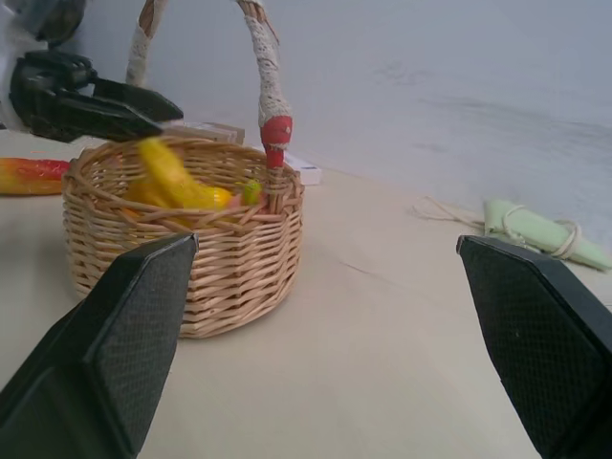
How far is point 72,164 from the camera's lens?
0.26 metres

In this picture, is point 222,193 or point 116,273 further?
point 222,193

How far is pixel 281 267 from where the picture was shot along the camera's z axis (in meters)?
0.30

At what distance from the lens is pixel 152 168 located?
348 millimetres

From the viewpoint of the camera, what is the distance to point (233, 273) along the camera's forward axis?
0.26 metres

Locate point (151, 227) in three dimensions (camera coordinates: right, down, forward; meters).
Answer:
(-0.092, -0.001, 0.231)

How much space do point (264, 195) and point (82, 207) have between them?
11.8 cm

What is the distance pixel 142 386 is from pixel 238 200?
12.69 inches

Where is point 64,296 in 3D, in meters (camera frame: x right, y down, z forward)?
(-0.185, 0.054, 0.292)

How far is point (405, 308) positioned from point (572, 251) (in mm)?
350

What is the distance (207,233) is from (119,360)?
7.21 inches

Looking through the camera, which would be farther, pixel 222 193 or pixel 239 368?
pixel 222 193

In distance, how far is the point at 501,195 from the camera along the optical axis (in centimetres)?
70.4

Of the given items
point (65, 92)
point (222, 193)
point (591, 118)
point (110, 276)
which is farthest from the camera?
point (591, 118)

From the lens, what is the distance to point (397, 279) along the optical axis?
40.1cm

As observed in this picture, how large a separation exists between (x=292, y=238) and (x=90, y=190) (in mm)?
146

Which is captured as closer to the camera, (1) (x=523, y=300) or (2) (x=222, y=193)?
(1) (x=523, y=300)

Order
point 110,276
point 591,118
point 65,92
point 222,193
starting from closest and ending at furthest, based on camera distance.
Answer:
point 110,276 < point 65,92 < point 222,193 < point 591,118

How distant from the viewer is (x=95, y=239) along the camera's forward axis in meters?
0.24

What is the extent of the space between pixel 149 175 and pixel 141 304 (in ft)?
1.01

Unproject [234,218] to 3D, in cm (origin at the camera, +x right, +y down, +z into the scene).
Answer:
(-4.3, -0.6, 24.8)

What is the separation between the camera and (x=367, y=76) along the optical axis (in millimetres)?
758

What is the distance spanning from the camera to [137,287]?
67mm
